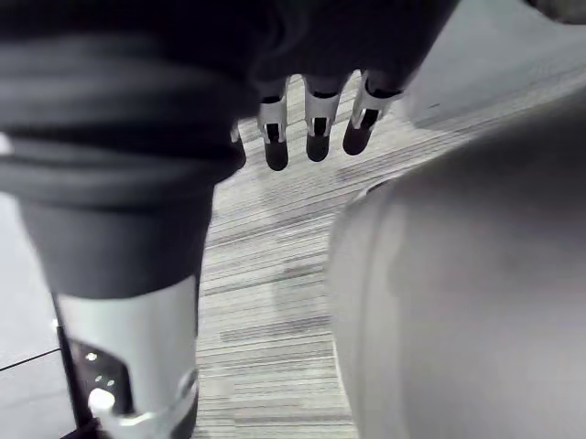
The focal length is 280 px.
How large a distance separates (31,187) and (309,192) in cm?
63.8

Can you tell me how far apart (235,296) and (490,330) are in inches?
25.54

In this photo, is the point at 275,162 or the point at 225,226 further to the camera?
the point at 225,226

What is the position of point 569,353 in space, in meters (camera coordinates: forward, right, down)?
(0.104, 0.109, 0.047)

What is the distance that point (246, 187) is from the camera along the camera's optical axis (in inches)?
28.64

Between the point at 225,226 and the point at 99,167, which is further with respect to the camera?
the point at 225,226

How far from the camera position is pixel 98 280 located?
0.171 ft

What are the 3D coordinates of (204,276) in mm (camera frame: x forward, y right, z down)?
(758, -221, 127)

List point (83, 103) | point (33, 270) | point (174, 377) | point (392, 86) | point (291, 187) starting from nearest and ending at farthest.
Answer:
1. point (83, 103)
2. point (174, 377)
3. point (392, 86)
4. point (291, 187)
5. point (33, 270)

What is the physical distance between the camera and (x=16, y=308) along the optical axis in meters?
0.87

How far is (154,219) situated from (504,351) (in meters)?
0.15

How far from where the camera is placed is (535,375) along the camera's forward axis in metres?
0.11

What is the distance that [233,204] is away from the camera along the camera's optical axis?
73.7 cm

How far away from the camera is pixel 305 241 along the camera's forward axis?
66.7 cm

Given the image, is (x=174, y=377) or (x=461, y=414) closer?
(x=174, y=377)

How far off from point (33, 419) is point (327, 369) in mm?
922

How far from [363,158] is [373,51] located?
59.9 cm

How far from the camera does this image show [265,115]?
0.12 meters

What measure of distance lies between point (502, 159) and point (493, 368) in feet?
0.32

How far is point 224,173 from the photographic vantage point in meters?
0.06

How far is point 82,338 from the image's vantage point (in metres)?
0.06

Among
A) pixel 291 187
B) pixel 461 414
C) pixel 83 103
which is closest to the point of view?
pixel 83 103

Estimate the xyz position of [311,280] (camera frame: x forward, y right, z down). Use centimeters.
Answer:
(65.8, 6.3, 11.9)
